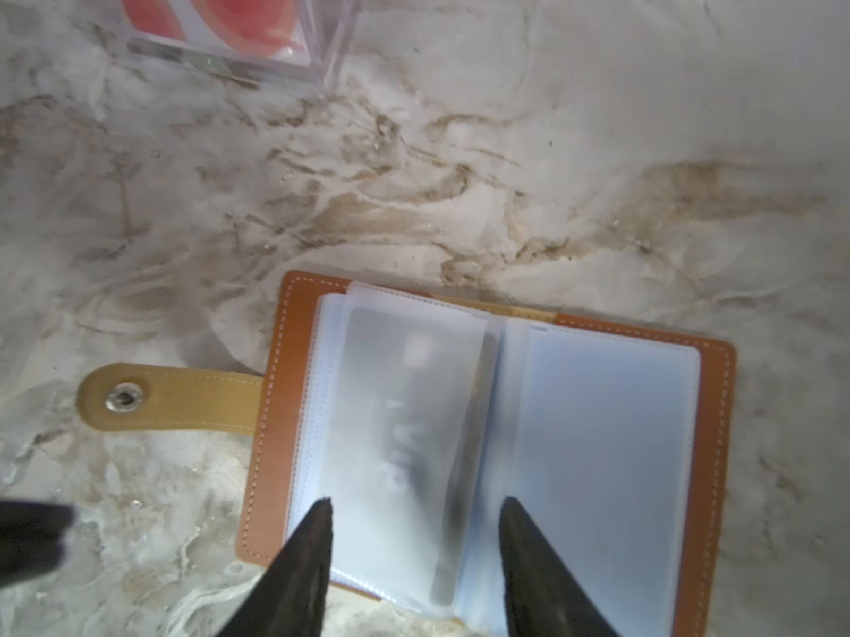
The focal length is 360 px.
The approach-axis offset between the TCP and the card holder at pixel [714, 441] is 2.1 centimetres.
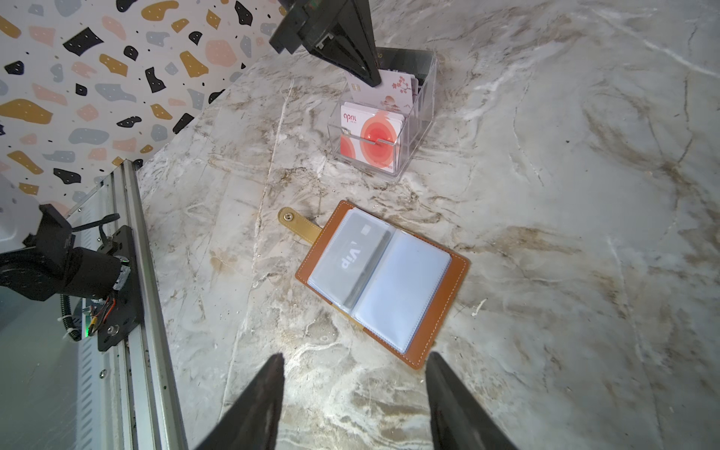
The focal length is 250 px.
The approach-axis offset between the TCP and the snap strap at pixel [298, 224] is 21.0 centimetres.
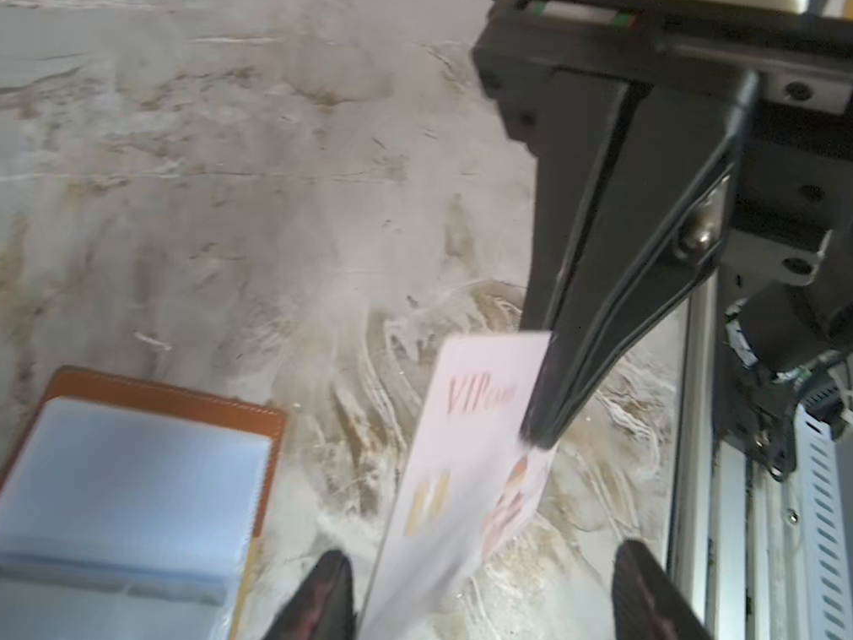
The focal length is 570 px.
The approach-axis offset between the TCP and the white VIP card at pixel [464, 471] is 1.8 centimetres.
